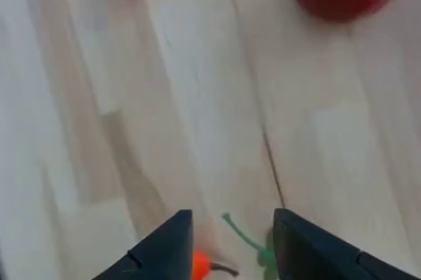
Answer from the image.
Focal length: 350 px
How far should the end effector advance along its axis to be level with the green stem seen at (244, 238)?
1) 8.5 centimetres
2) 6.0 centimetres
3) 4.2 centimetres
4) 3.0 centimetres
2) 6.0 centimetres
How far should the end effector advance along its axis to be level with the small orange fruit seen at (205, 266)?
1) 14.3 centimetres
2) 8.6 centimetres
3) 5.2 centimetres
3) 5.2 centimetres
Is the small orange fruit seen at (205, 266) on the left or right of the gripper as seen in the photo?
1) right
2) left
2) left
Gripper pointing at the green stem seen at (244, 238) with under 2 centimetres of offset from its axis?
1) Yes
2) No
2) No
